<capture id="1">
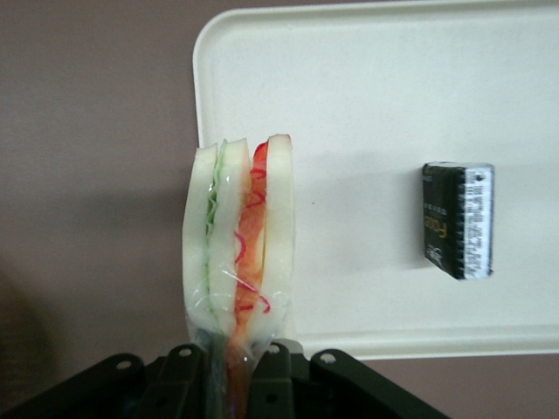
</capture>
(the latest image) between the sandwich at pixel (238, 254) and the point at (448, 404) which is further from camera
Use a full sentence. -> Given the sandwich at pixel (238, 254) and the point at (448, 404), the farther one from the lens is the point at (448, 404).
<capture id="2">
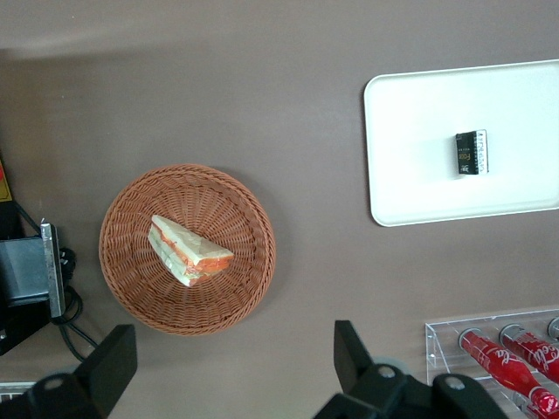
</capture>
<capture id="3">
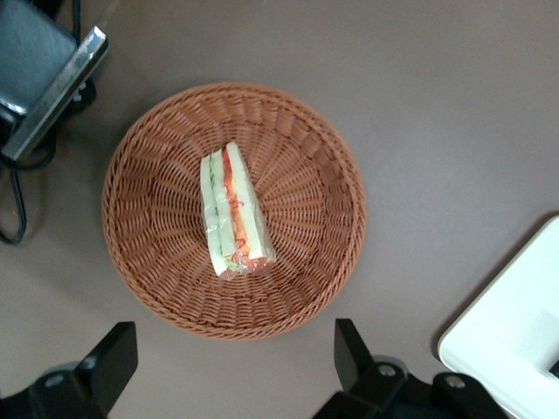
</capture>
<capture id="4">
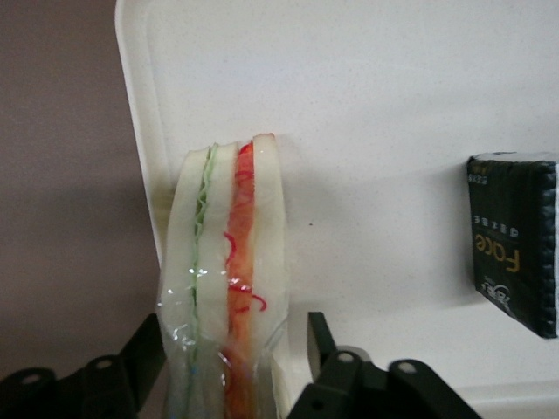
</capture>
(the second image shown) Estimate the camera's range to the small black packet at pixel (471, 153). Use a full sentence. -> Measured from the camera, the small black packet at pixel (471, 153) is 56.6 cm away.
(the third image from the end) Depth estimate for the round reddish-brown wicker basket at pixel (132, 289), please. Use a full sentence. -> The depth of the round reddish-brown wicker basket at pixel (132, 289) is 58.8 cm.
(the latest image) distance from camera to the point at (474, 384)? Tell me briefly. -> The point at (474, 384) is at a depth of 20.1 cm.
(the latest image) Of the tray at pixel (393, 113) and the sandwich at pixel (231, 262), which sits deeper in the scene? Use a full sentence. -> From the camera's viewpoint, the farther of the tray at pixel (393, 113) and the sandwich at pixel (231, 262) is the tray.
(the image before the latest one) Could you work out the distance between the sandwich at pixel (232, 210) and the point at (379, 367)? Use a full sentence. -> The real-world distance between the sandwich at pixel (232, 210) and the point at (379, 367) is approximately 24.3 cm.
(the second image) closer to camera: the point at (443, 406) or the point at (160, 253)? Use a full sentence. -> When the point at (443, 406) and the point at (160, 253) are compared by distance to the camera, the closer is the point at (443, 406).
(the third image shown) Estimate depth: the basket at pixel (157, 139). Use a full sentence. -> In camera coordinates, the basket at pixel (157, 139) has a depth of 37.7 cm.
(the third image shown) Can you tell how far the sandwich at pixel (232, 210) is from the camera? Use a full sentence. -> The picture puts the sandwich at pixel (232, 210) at a depth of 33.2 cm.
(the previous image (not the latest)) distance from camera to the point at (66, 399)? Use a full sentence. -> The distance from the camera to the point at (66, 399) is 9.0 cm.
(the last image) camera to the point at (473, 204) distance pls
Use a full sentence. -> Looking through the camera, the point at (473, 204) is about 17.2 cm away.
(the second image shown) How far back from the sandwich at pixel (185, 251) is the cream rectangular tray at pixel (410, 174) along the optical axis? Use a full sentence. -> From the camera, the cream rectangular tray at pixel (410, 174) is more distant than the sandwich at pixel (185, 251) by 10.8 cm.
